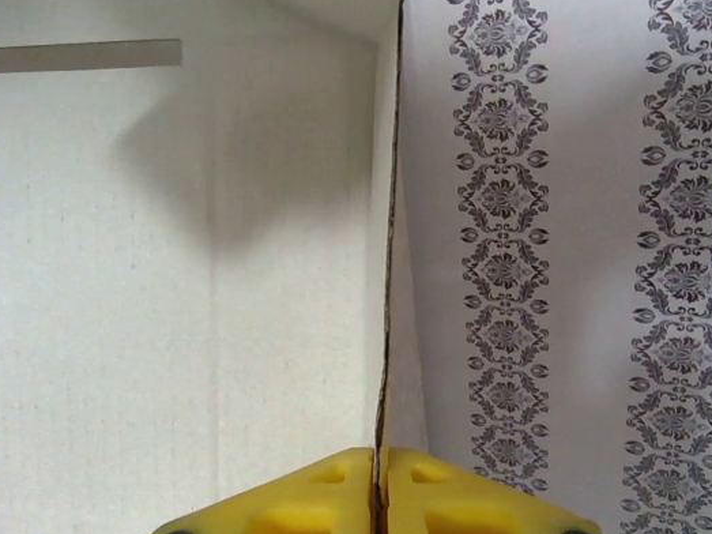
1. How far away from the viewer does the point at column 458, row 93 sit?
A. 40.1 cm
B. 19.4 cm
A.
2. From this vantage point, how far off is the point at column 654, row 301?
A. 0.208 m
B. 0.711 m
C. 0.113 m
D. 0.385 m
D.
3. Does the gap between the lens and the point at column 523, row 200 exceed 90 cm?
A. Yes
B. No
B.
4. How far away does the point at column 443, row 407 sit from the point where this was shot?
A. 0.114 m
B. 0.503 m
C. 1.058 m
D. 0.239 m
B.
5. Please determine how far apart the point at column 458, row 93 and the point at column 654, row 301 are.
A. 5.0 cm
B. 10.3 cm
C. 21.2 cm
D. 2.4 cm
C.
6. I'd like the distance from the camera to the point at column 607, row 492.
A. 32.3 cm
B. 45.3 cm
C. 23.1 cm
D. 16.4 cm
B.
